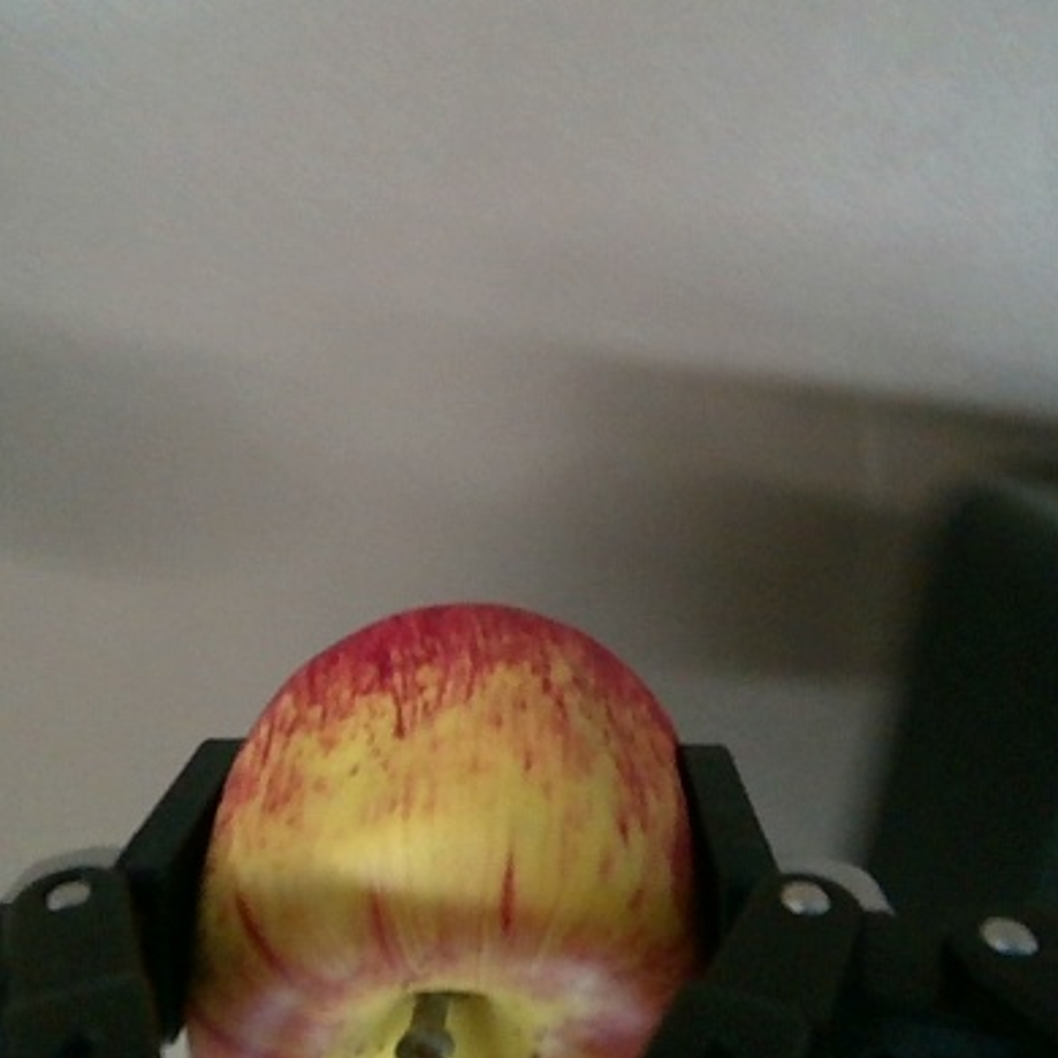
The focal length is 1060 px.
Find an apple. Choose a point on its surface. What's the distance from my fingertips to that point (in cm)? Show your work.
Where the fingertips would meet: at (463, 824), depth ≈ 16.4 cm
Apple: at (451, 874), depth ≈ 11.9 cm
Ahead = object depth - fingertip depth = 11.9 - 16.4 = -4.5 cm
Right of the fingertips ≈ 0.1 cm
Down from the fingertips ≈ -1.1 cm
Distance = √(ahead² + right² + down²) = √((-4.5)² + 0.1² + (-1.1)²) = 4.6 cm
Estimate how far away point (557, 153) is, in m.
0.304
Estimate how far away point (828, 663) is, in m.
0.359
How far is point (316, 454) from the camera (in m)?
0.326
